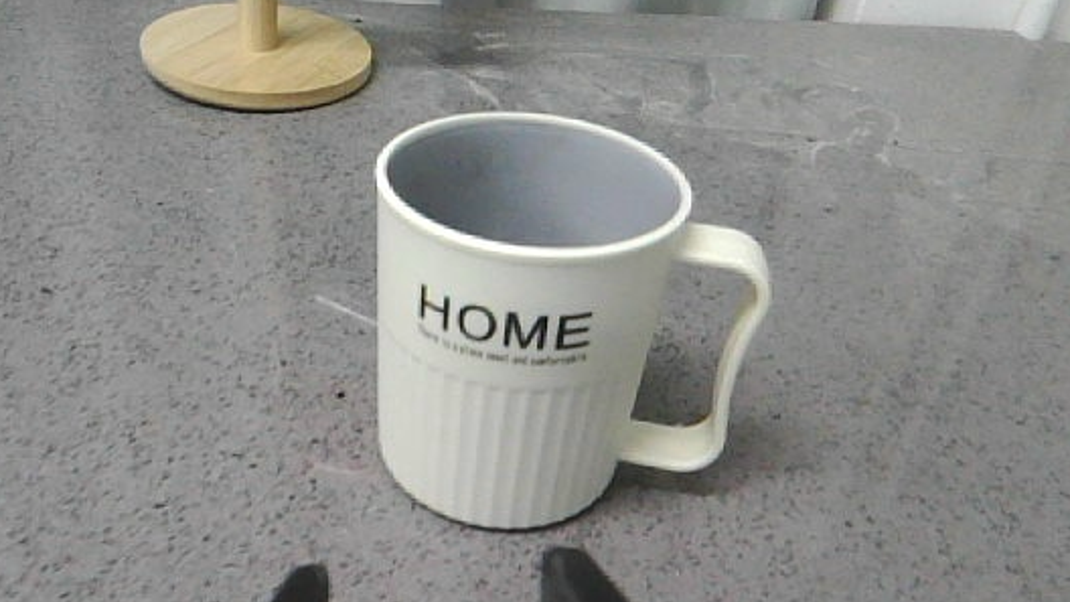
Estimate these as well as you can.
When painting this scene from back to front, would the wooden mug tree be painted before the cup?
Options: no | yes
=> yes
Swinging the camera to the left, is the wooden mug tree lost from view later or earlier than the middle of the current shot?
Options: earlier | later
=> later
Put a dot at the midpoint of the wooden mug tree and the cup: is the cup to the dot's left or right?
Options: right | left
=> right
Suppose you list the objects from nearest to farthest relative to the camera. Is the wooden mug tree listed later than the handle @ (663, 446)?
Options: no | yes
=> yes
